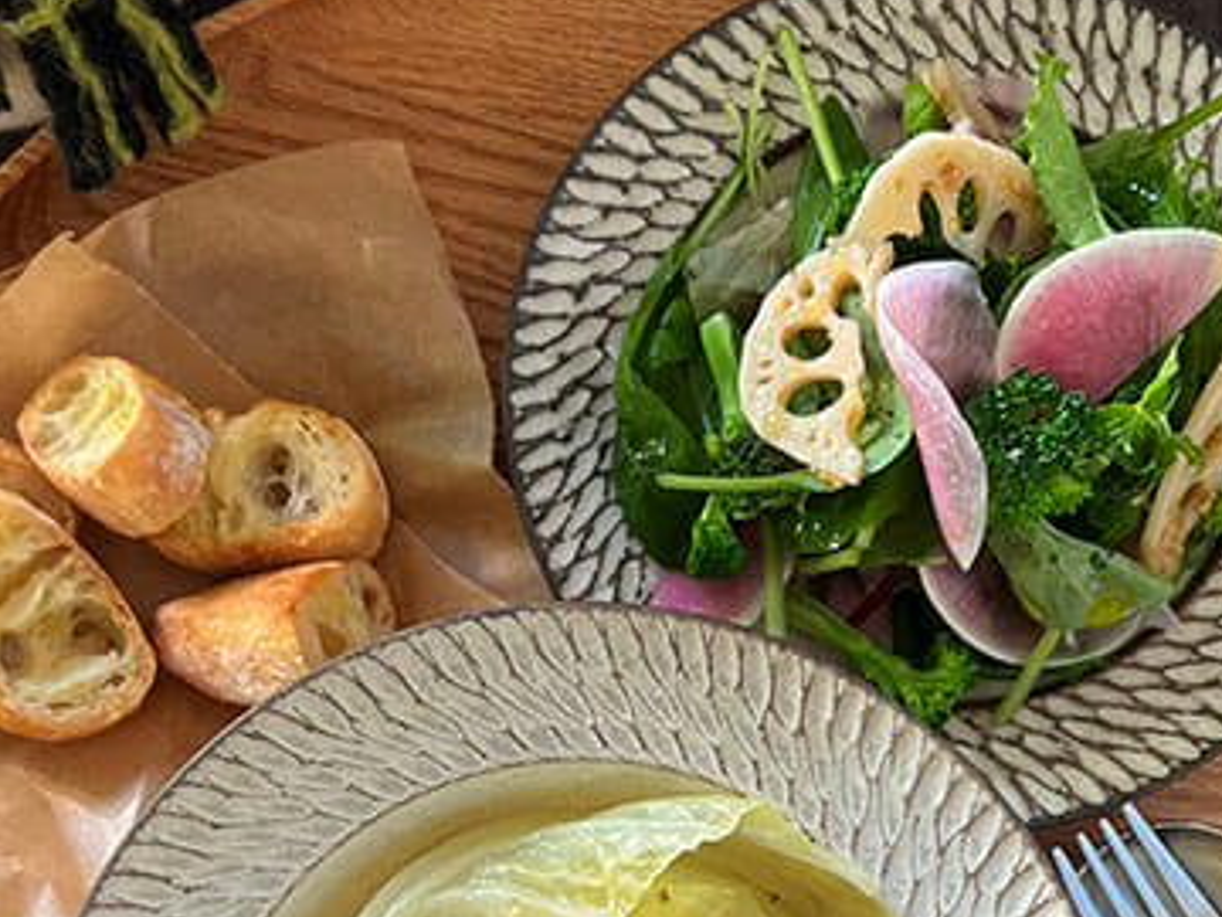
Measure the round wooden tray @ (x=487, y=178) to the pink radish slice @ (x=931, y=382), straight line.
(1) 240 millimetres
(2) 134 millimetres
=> 2
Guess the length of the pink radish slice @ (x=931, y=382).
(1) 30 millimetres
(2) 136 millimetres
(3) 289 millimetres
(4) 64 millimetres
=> 4
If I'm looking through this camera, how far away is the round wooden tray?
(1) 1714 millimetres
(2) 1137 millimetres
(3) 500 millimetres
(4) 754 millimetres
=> 4
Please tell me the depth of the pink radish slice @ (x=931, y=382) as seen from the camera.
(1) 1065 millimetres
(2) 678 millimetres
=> 2
